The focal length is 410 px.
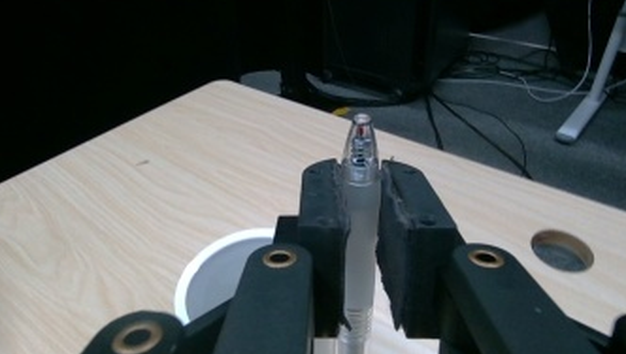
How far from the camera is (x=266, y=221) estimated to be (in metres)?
0.408

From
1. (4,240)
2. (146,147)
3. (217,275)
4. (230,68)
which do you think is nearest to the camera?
(217,275)

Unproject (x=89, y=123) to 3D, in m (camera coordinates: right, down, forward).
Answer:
(-0.554, -0.134, 1.022)

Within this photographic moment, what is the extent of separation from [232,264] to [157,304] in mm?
117

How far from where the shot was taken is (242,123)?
56.6cm

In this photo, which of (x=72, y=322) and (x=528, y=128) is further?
(x=528, y=128)

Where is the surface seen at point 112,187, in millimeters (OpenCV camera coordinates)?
(-228, 12, 470)

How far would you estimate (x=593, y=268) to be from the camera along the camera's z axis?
334 millimetres

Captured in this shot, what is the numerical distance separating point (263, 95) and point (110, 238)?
317 millimetres

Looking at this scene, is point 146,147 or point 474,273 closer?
point 474,273

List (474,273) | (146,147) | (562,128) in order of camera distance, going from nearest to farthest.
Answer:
(474,273)
(146,147)
(562,128)

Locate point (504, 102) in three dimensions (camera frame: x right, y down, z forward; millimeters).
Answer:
(851, -331, 1787)

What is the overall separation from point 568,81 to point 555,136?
1.739 ft

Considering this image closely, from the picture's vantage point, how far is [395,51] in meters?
1.694

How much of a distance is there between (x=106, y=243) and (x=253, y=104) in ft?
0.957

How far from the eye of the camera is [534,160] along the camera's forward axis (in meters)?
1.443

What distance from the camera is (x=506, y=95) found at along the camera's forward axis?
6.026 feet

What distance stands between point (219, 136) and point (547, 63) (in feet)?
6.610

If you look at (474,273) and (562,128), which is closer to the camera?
(474,273)

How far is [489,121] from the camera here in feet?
5.463

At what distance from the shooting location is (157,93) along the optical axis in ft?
3.771

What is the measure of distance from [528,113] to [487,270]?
1876 mm

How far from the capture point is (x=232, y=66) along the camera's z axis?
4.467 feet
